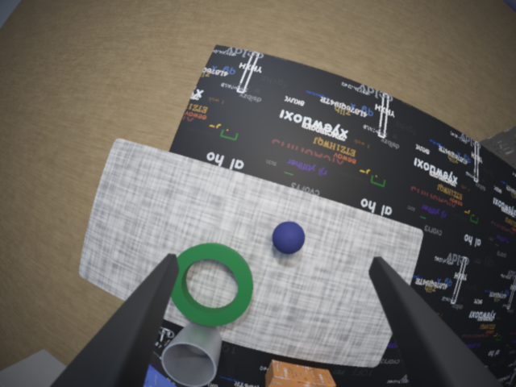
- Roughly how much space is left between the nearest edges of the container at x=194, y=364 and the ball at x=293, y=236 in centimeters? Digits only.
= 15
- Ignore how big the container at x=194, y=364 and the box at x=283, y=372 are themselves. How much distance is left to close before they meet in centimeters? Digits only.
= 8
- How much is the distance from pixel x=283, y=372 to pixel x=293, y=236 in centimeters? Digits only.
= 20
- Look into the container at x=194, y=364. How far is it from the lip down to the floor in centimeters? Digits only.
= 8
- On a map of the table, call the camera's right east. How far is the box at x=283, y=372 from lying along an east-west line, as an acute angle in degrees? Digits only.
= 18
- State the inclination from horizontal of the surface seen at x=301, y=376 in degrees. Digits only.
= 90
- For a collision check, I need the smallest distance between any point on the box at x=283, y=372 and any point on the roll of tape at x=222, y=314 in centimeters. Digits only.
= 9
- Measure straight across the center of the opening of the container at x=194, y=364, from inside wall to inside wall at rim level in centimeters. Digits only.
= 6
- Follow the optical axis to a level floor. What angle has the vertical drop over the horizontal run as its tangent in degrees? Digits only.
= 83
